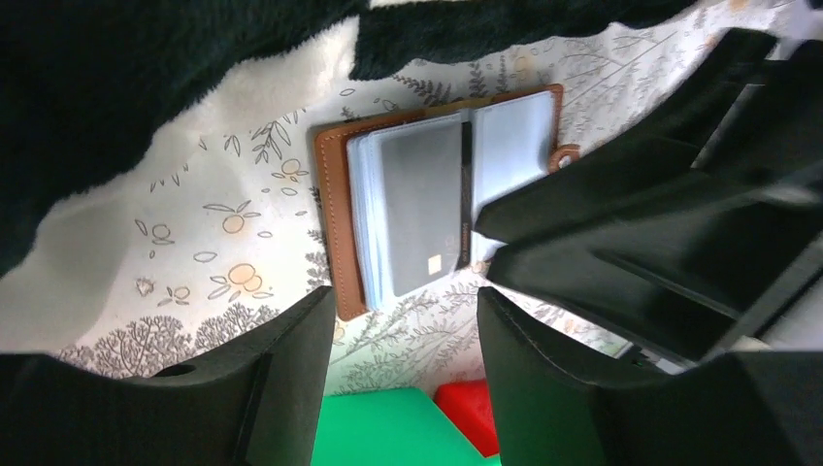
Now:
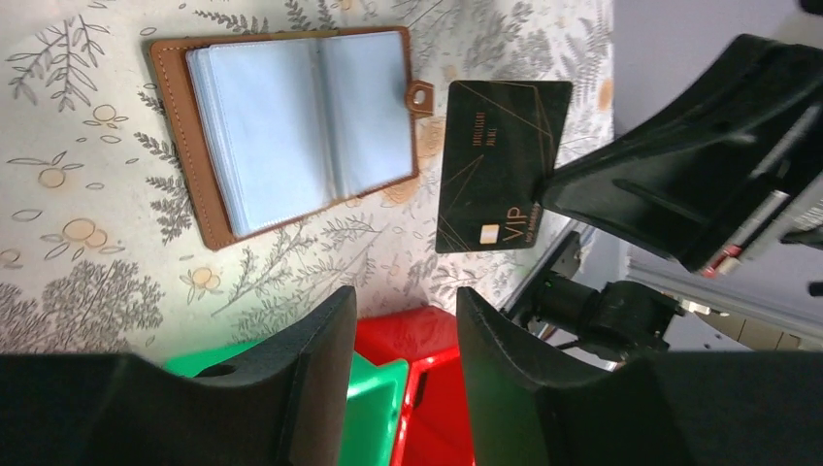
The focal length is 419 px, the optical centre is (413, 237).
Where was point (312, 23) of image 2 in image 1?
[489, 92]
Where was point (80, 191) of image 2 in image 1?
[251, 238]
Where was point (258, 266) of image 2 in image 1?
[380, 322]
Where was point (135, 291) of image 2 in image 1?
hidden
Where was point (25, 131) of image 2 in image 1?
[224, 180]
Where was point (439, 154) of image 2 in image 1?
hidden
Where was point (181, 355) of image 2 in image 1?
hidden
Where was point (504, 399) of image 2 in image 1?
on the gripper
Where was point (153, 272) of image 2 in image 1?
hidden
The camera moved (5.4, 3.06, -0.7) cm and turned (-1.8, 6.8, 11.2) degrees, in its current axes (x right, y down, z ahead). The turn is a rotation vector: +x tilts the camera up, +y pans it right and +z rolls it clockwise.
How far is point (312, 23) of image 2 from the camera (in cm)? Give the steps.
Same point in image 1: (489, 92)
Lens distortion: small
Corrected for the turn = (489, 92) rotated by (1.8, -6.8, -11.2) degrees = (409, 72)
Parallax in x = 409 − 312 = 97 px
Pixels from centre = 409 − 413 = -4 px
Depth = (focal length × move right − pixels from centre × move ahead) ÷ parallax = (419 × 5.4 − (-4) × (-0.7)) ÷ 97 = (2262.6 − 2.8) ÷ 97 = 2259.8 ÷ 97 = 23.3 cm
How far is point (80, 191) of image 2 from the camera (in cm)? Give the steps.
Same point in image 1: (251, 238)
Lens distortion: small
Corrected for the turn = (251, 238) rotated by (1.8, -6.8, -11.2) degrees = (193, 263)
Parallax in x = 193 − 80 = 113 px
Pixels from centre = 193 − 413 = -220 px
Depth = (focal length × move right − pixels from centre × move ahead) ÷ parallax = (419 × 5.4 − (-220) × (-0.7)) ÷ 113 = (2262.6 − 154) ÷ 113 = 2108.6 ÷ 113 = 18.7 cm
